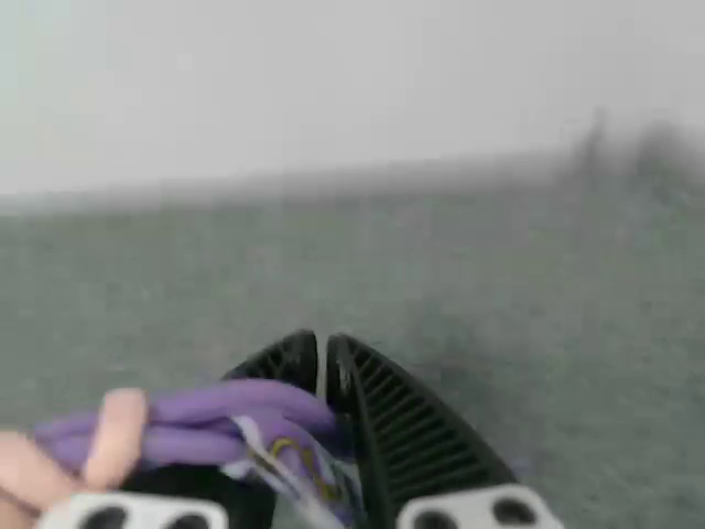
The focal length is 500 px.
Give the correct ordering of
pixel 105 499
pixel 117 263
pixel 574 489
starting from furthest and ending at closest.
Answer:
pixel 117 263 → pixel 574 489 → pixel 105 499

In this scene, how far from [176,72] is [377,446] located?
0.311 m

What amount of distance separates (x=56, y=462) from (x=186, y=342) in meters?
0.260

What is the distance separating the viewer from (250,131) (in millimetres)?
367

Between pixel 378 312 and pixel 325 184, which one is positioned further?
pixel 325 184

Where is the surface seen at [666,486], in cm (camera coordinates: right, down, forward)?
(17.5, 12.8, 28.7)

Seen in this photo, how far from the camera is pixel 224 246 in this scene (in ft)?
1.285

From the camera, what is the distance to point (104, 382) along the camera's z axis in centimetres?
30.4

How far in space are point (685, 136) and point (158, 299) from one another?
47.3 centimetres

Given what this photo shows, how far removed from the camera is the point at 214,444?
0.084m

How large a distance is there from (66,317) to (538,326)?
12.86 inches

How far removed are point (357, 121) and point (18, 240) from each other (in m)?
0.273

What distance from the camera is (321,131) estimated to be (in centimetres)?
37.9

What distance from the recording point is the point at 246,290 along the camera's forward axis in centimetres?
36.3

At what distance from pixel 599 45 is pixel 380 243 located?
22.2 centimetres

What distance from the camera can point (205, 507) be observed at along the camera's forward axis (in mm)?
72

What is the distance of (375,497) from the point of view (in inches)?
3.29

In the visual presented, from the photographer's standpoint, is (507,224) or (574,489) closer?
(574,489)

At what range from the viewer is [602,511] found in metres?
0.274

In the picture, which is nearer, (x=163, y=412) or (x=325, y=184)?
(x=163, y=412)

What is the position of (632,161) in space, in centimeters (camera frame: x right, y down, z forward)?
(25.1, -9.7, 46.5)

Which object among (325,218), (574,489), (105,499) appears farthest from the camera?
(325,218)

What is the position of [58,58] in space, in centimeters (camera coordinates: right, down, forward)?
(-18.8, -12.7, 30.7)
